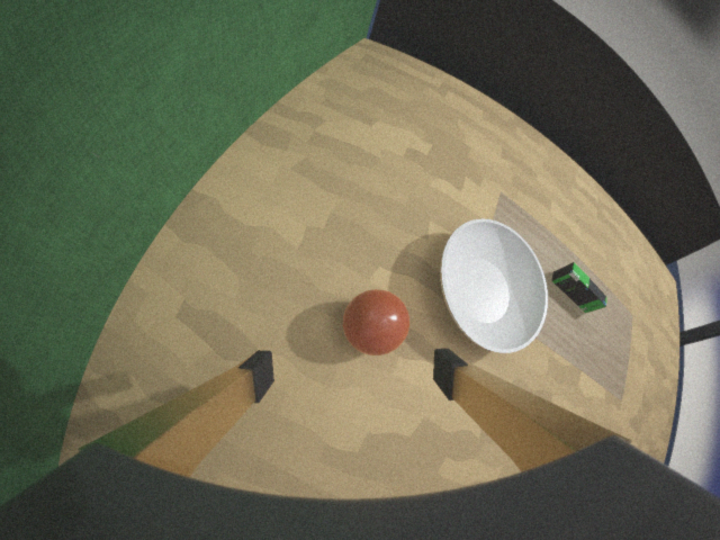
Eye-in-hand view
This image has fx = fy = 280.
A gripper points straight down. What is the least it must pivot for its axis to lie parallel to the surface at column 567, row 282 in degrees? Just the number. 0
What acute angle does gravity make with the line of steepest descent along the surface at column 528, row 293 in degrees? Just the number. 48
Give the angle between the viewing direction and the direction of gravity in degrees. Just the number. 22
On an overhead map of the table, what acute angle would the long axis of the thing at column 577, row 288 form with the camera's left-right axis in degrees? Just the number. 31
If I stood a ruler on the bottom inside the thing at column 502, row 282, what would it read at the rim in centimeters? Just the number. 3.8
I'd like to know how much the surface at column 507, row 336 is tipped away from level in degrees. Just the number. 42
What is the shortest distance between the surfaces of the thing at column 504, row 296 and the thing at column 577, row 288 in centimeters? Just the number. 7.1
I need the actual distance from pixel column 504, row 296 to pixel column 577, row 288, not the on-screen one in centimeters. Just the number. 15.6
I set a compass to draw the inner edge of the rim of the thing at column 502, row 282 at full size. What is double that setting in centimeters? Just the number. 16.3
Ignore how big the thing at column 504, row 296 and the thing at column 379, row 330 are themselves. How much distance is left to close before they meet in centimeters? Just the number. 4.6
